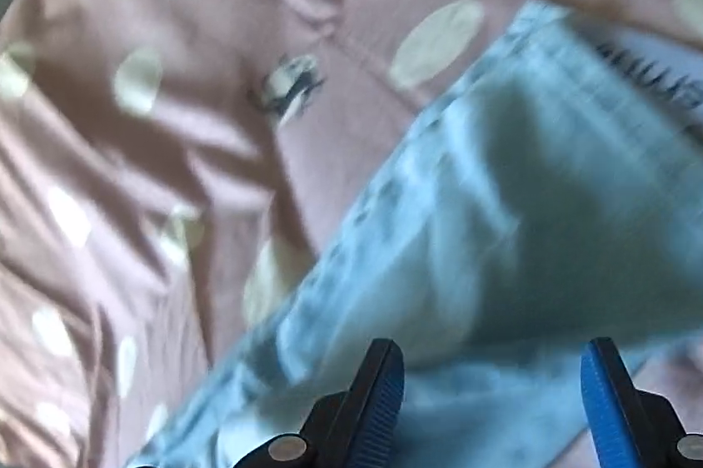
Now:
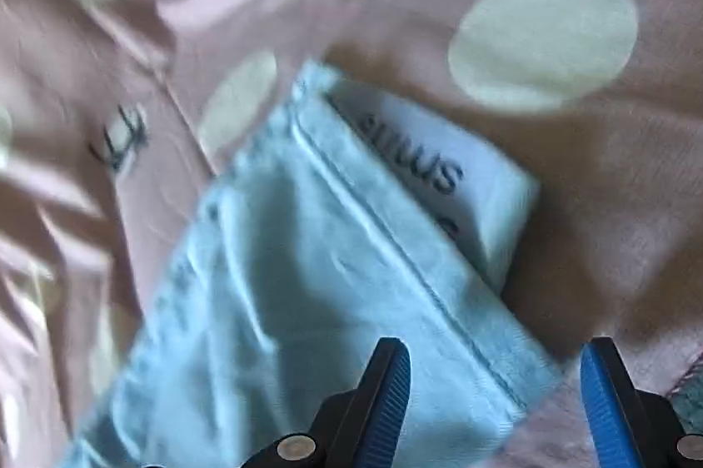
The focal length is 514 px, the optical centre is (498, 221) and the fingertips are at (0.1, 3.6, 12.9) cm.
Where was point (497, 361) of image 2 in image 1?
out of view
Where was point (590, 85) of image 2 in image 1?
out of view
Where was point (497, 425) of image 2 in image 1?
out of view
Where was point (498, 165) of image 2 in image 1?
out of view
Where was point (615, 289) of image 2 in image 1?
out of view
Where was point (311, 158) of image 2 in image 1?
[546, 77]
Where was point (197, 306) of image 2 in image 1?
[409, 213]
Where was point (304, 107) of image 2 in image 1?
[539, 34]
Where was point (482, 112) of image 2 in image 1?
out of view
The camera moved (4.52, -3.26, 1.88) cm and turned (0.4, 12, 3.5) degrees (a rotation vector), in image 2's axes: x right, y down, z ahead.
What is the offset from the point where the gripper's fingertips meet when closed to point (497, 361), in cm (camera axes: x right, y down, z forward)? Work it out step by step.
In image 1: out of view, so can't triangulate
Depth ≈ 13.5 cm
Right of the camera = (x - centre x) · depth / focal length = (497 - 498) · 13.5 / 514 = 0.0 cm
Down from the camera = (y - centre y) · depth / focal length = (361 - 221) · 13.5 / 514 = 3.7 cm
Offset = (right, down, depth) - fingertips = (0.0, 3.7, 13.5) - (0.1, 3.6, 12.9) = (-0.1, 0.1, 0.6) cm
Between the fingers? maybe
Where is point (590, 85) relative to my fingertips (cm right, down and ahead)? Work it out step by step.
In image 1: out of view, so can't triangulate
Depth ≈ 15.6 cm
Right of the camera ≈ 2.9 cm
Down from the camera ≈ -4.3 cm
Offset = (right, down, depth) - fingertips = (2.9, -4.3, 15.6) - (0.1, 3.6, 12.9) = (2.8, -7.9, 2.7) cm
Between the fingers? no
